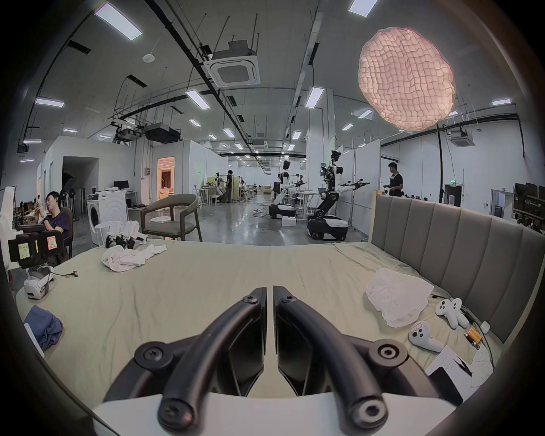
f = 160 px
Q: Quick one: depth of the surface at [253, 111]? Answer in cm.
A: 646
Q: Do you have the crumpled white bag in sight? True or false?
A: True.
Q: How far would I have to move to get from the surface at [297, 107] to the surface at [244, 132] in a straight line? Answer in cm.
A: 298
